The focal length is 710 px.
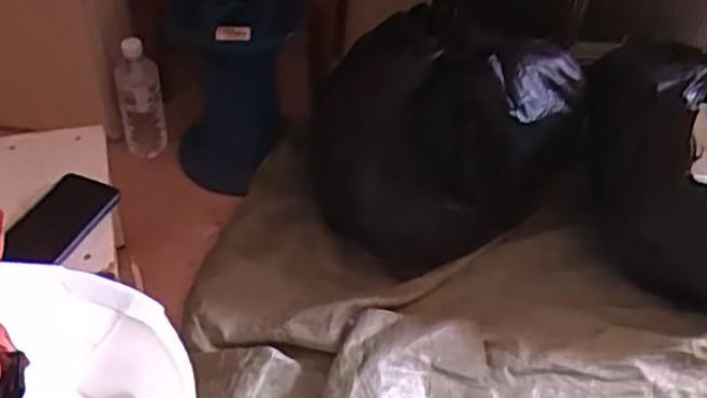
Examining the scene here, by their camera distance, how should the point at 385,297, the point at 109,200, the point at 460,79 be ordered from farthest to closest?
the point at 385,297 → the point at 460,79 → the point at 109,200

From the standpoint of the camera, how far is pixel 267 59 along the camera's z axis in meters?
0.990

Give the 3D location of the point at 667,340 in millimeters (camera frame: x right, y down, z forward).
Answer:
(427, 192, 984)

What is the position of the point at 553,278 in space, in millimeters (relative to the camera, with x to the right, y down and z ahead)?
(294, 116, 1055)

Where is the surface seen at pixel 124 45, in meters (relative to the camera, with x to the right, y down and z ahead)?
(-0.340, -0.227, 1.028)

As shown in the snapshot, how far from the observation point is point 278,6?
3.312ft

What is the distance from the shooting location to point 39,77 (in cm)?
103.6

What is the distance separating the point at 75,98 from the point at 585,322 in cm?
81.5

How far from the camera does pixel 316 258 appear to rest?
1052mm

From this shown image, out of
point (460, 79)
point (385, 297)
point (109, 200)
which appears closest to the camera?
point (109, 200)

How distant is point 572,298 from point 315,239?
38.6 centimetres

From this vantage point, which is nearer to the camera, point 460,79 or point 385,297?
point 460,79

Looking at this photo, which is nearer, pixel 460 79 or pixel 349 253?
pixel 460 79

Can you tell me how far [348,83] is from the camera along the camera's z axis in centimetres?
101.6

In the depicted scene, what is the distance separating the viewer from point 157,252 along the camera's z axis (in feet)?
3.271

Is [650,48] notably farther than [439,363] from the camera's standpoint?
Yes

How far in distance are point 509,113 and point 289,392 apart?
1.477 ft

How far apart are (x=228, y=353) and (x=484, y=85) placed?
1.510 ft

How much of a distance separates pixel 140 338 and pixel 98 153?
0.398m

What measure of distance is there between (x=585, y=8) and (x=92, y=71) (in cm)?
82.8

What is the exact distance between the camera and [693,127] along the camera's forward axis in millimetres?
965

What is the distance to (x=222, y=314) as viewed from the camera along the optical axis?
3.072 feet

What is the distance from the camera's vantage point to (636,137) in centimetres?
97.2
